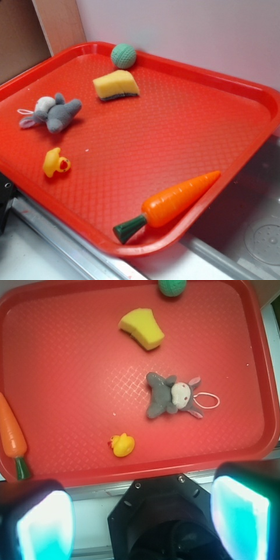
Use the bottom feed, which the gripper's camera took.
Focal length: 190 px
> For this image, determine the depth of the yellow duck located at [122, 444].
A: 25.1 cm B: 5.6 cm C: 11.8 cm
A
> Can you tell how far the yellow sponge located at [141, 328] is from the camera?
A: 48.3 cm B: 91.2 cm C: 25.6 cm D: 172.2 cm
C
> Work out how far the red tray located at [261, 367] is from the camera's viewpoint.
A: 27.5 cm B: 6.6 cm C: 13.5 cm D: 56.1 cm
A
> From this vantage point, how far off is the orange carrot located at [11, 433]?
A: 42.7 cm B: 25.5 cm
B
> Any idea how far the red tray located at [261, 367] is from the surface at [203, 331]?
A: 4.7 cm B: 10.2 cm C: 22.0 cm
B
